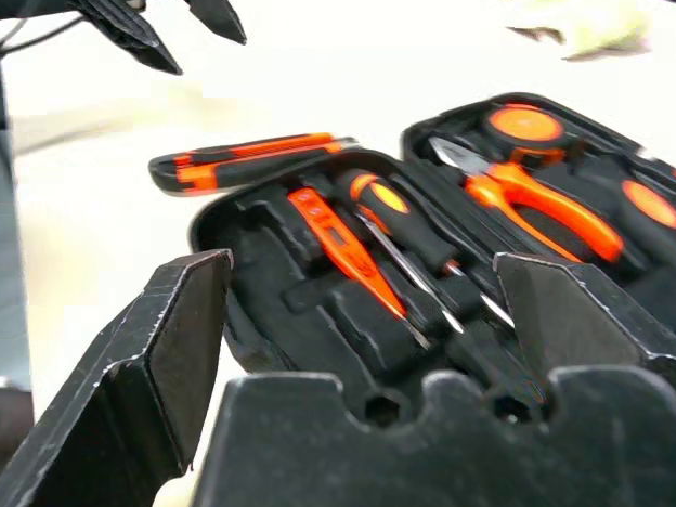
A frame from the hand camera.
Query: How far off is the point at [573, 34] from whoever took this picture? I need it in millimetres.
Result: Close to 425 mm.
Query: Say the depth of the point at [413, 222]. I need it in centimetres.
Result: Roughly 24.4 cm from the viewpoint.
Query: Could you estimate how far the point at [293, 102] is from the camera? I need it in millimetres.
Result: It's about 377 mm away.
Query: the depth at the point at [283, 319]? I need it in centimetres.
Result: It's 21.4 cm away.
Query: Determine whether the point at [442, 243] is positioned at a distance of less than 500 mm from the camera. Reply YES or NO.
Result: YES.
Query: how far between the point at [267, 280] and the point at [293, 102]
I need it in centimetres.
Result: I get 20.6 cm.
